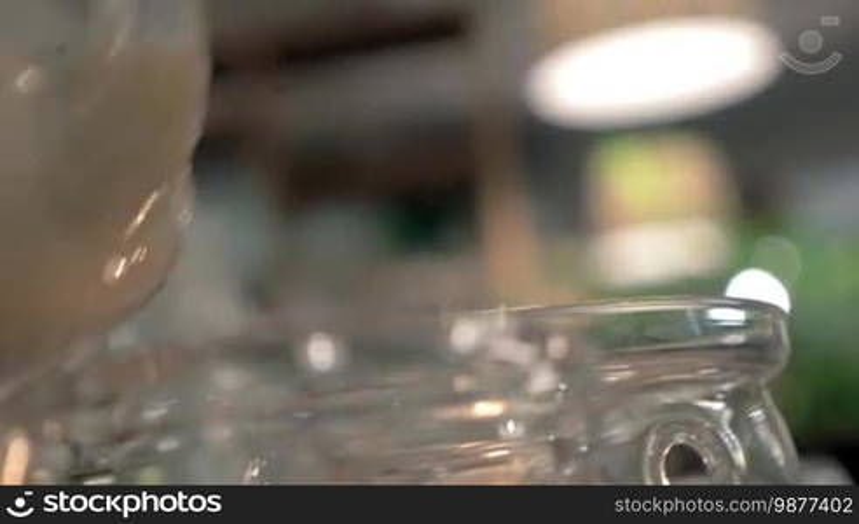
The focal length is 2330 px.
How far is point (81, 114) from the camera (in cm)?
122.9
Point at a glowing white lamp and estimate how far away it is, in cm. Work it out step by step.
Pixel: (653, 72)
Edges: (526, 95), (779, 49)
Apparent size = sqrt((779 - 526)**2 + (95 - 49)**2) = 257 px
True size ~ 34.0 cm
Distance from the camera = focal length * true size / apparent size = 2330 * 34.0 / 257 = 308.2 cm
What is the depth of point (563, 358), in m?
1.360
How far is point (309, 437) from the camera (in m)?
1.359
